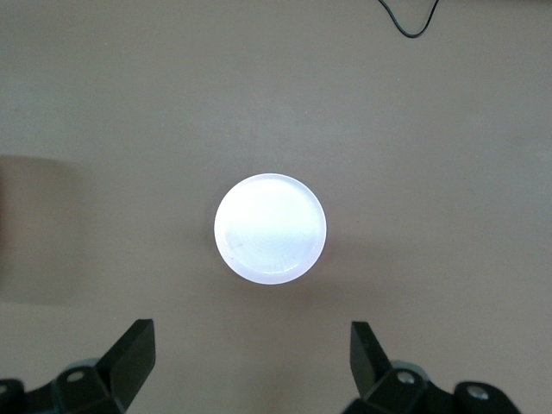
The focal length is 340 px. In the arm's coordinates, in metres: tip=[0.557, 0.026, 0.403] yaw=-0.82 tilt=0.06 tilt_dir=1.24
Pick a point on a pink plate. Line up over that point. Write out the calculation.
Pink plate: pixel (270, 228)
Where the gripper would land: (276, 228)
Gap right in the picture ≈ -0.010 m
Gap up in the picture ≈ 0.001 m
Picture right, in the arm's axes = (cos(yaw), sin(yaw)) = (cos(-0.82), sin(-0.82)) = (0.682, -0.731)
Picture up, in the arm's axes = (-sin(yaw), cos(yaw)) = (0.731, 0.682)
Move = gap right × picture right + gap up × picture up = -0.010 × (0.682, -0.731) + 0.001 × (0.731, 0.682) = (-0.006, 0.008) m
Goal = tip + move = (0.557, 0.026) + (-0.006, 0.008) = (0.551, 0.034) m
Length of the move = √((-0.006)² + 0.008²) = 0.010 m
Lined up before the move (within 0.02 m)? 0.010 < 0.02, so yes
